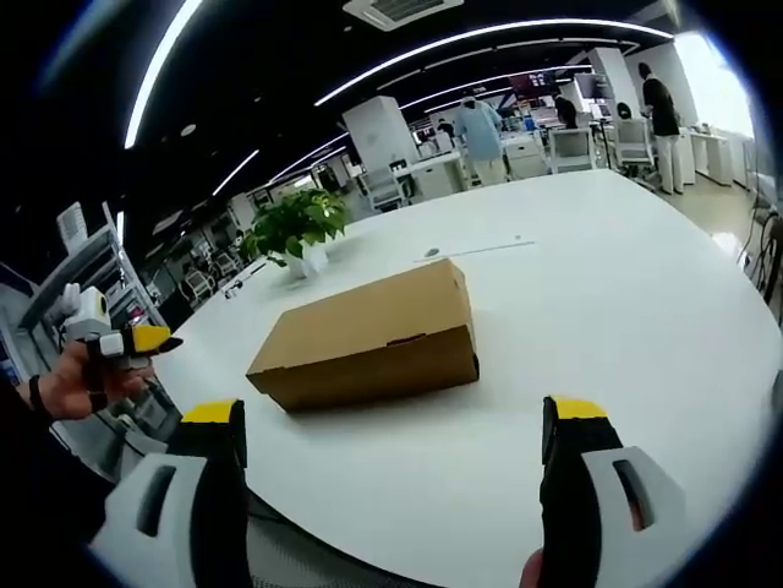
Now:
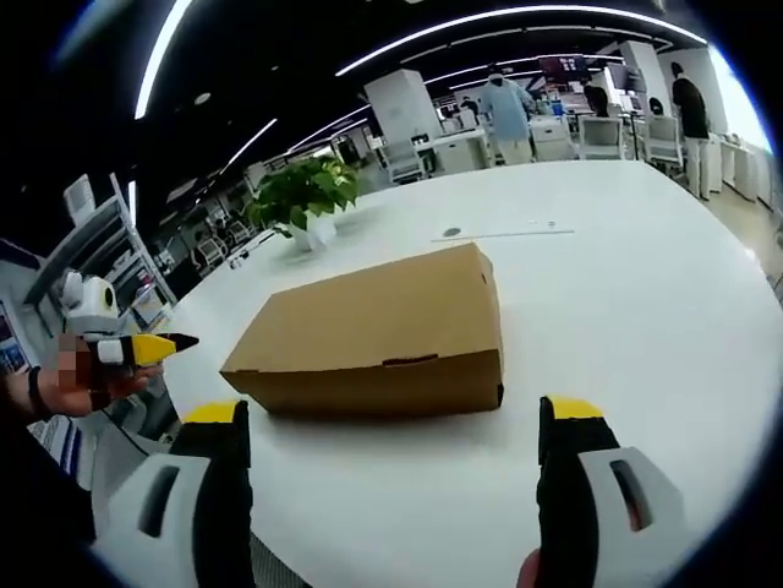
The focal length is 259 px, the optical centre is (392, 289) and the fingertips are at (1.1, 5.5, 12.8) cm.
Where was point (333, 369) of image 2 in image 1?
[345, 355]
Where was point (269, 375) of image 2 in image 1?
[292, 370]
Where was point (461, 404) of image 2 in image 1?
[449, 378]
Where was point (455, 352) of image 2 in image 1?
[438, 330]
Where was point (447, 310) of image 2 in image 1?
[431, 307]
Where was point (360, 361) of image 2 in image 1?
[367, 347]
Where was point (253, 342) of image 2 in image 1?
[273, 348]
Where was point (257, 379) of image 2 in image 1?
[279, 376]
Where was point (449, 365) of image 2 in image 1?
[434, 343]
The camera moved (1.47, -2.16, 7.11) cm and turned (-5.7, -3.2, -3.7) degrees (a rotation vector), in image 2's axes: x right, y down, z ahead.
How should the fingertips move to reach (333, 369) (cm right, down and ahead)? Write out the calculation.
In image 1: (345, 355)
Lens distortion: small
With the camera's turn undone = (345, 355) rotated by (5.7, 3.2, 3.7) degrees = (357, 325)
Shift in y = 325 − 369 = -44 px
Pixels from centre = 325 − 289 = 36 px
Depth = (focal length × move down − pixels from centre × move ahead) / shift = (259 × (-2.16) − 36 × 7.11) / (-44) = (-559.44 − 255.96) / (-44) = -815.4 / (-44) = 18.5 cm
Right of the camera ≈ -4.5 cm
Down from the camera ≈ 6.0 cm
From the fingertips = (right, down, depth) − fingertips = (-4.5, 6.0, 18.5) − (1.1, 5.5, 12.8) = (-5.6, 0.5, 5.7) cm
Between the fingers? no
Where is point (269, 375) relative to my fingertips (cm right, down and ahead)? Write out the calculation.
In image 1: (292, 370)
Lens distortion: too large to triangulate
Depth ≈ 21.7 cm
Right of the camera ≈ -11.7 cm
Down from the camera ≈ 8.2 cm
From the fingertips = (right, down, depth) − fingertips = (-11.7, 8.2, 21.7) − (1.1, 5.5, 12.8) = (-12.8, 2.7, 8.9) cm
Between the fingers? no
